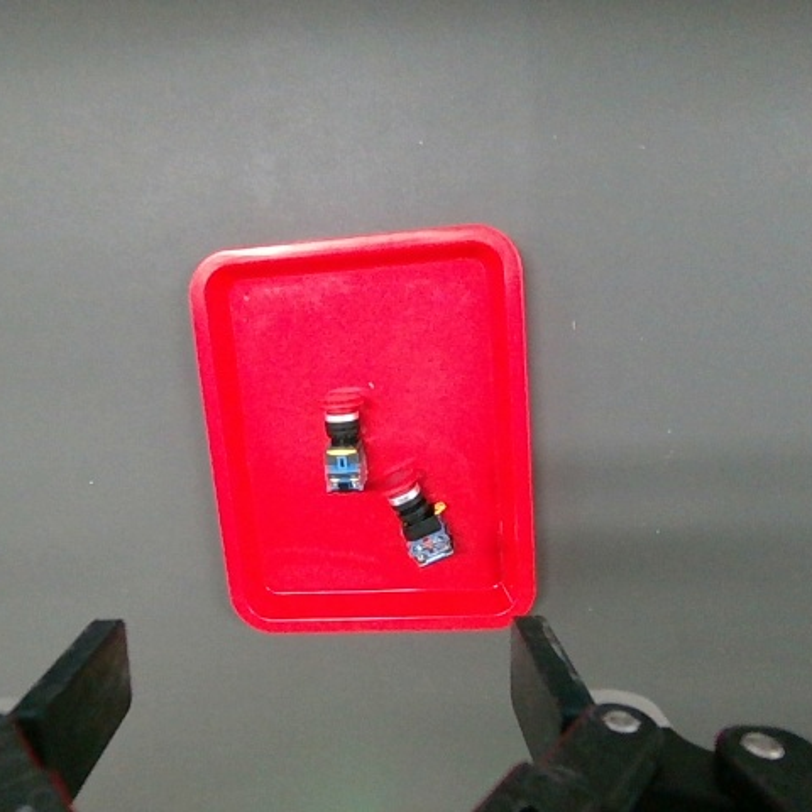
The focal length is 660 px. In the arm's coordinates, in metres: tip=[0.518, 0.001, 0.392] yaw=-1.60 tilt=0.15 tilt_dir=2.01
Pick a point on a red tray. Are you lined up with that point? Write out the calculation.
Red tray: at (410, 317)
Spot straight below the gripper: (417, 411)
Gap right in the picture ≈ -0.005 m
Gap up in the picture ≈ 0.080 m
Picture right, in the arm's axes = (cos(yaw), sin(yaw)) = (cos(-1.60), sin(-1.60)) = (-0.029, -1.000)
Picture up, in the arm's axes = (-sin(yaw), cos(yaw)) = (1.000, -0.029)
Move = gap right × picture right + gap up × picture up = -0.005 × (-0.029, -1.000) + 0.080 × (1.000, -0.029) = (0.080, 0.003) m
Goal = tip + move = (0.518, 0.001) + (0.080, 0.003) = (0.598, 0.004) m
Distance to move = √(0.080² + 0.003²) = 0.080 m
Lined up (within 0.02 m)? 0.080 ≥ 0.02, so no
